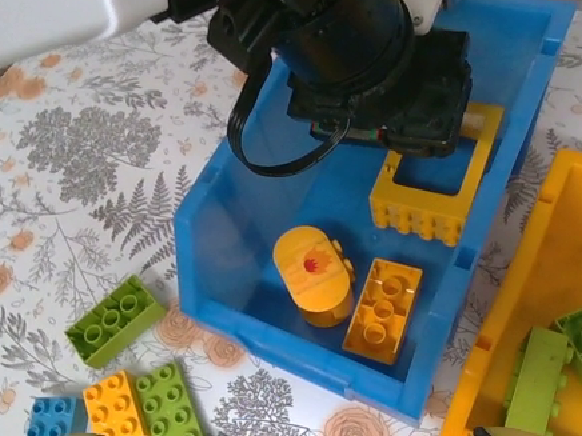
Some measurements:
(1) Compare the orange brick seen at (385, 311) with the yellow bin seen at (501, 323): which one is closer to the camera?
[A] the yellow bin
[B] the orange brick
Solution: [A]
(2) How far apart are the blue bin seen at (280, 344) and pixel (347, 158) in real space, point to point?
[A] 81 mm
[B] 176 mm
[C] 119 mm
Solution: [B]
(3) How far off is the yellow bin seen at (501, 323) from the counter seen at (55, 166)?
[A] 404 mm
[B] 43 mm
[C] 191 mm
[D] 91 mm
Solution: [A]
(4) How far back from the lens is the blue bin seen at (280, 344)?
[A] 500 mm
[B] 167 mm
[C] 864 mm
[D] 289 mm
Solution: [D]
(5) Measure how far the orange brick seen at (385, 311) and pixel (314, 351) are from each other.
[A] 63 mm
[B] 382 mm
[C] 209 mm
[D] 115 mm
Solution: [A]
